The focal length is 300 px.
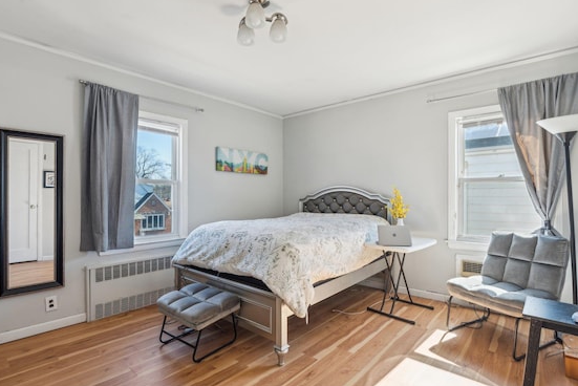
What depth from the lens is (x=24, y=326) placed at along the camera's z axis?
8.72 feet

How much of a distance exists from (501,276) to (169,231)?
3.58m

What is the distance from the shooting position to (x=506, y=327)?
2812mm

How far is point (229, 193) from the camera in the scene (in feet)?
14.2

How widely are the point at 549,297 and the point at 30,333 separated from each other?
4411 mm

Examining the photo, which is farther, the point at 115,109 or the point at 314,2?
the point at 115,109

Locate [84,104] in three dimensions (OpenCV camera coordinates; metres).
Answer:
(-2.02, -0.88, 2.99)

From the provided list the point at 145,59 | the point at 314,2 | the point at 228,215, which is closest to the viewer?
the point at 314,2

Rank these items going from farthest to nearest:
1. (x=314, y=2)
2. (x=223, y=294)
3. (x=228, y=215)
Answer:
(x=228, y=215)
(x=223, y=294)
(x=314, y=2)

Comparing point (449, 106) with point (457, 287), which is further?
point (449, 106)

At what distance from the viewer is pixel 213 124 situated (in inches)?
163

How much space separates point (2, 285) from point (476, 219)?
462 centimetres

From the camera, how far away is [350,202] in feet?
13.9

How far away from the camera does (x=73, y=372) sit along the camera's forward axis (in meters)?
2.14

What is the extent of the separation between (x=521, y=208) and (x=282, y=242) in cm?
260

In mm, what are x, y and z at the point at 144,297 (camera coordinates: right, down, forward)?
(-1616, 1165, 3381)

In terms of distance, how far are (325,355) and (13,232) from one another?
2844 millimetres

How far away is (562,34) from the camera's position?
101 inches

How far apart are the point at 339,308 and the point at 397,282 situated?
94 centimetres

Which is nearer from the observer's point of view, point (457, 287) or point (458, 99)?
point (457, 287)

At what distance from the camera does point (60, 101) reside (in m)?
2.88

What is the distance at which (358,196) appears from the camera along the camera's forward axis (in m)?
4.18

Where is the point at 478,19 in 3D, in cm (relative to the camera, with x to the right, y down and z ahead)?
(146, -134, 233)
